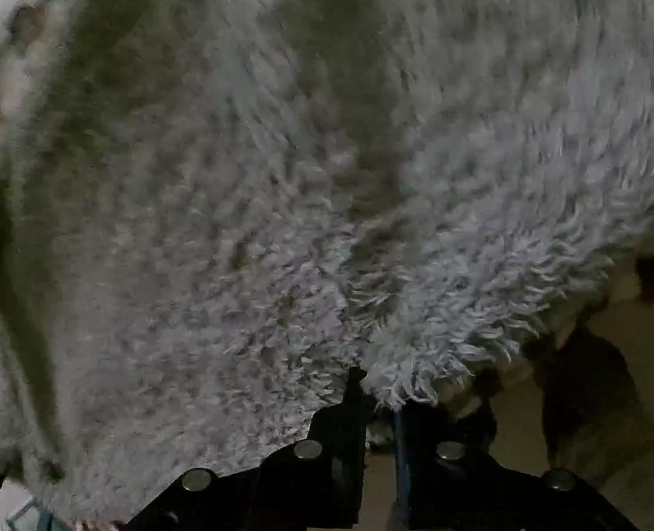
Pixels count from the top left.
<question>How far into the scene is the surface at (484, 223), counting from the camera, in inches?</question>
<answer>About 3.6 in.</answer>
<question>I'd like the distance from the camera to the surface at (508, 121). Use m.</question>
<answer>About 0.084 m.</answer>
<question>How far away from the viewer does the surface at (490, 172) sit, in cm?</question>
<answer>About 8.8 cm.</answer>
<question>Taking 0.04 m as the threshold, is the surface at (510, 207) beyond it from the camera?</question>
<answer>Yes.</answer>
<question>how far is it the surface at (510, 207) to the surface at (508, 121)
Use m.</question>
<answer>About 0.024 m.</answer>
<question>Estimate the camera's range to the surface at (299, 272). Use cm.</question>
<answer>About 11.6 cm.</answer>
